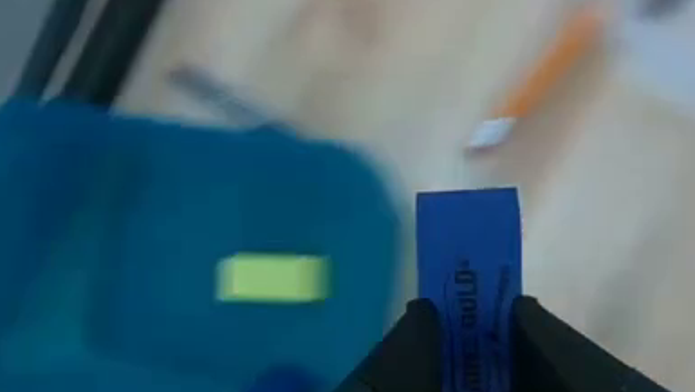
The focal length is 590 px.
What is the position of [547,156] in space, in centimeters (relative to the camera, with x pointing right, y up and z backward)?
(8.8, 1.7, -24.7)

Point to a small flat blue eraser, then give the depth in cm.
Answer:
(468, 322), 10.0 cm

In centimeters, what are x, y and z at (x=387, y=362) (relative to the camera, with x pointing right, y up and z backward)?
(0.5, -2.2, -7.7)

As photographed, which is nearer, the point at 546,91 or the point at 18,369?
the point at 546,91

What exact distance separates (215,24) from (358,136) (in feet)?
0.334

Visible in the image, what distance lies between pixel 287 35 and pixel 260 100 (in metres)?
0.035

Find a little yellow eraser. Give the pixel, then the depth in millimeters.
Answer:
(273, 277), 278 millimeters

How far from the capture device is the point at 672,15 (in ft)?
0.776

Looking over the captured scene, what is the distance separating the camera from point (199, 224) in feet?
0.996

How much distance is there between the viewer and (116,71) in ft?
1.064

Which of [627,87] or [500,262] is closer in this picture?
[500,262]

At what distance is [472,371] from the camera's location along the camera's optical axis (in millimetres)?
98

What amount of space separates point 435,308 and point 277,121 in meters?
0.211

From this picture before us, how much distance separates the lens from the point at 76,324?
1.028 ft

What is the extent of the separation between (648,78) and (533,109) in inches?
1.95

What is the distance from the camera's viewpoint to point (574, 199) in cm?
24.1

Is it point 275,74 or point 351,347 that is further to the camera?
point 275,74

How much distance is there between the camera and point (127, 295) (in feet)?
1.023

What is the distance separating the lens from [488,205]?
0.338ft
